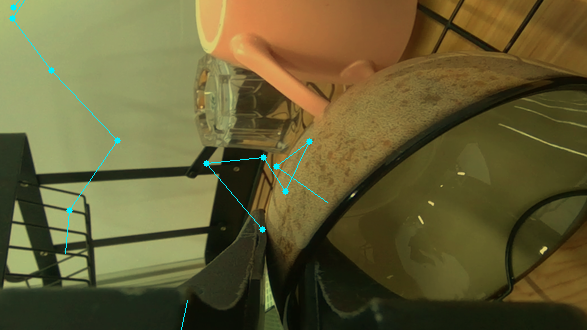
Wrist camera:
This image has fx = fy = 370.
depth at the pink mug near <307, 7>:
18 cm
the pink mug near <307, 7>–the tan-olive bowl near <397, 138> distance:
12 cm
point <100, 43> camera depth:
34 cm
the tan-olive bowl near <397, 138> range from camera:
9 cm
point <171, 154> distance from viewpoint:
45 cm
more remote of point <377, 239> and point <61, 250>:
point <61, 250>
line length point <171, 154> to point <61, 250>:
16 cm
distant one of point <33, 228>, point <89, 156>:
point <89, 156>
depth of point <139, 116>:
40 cm
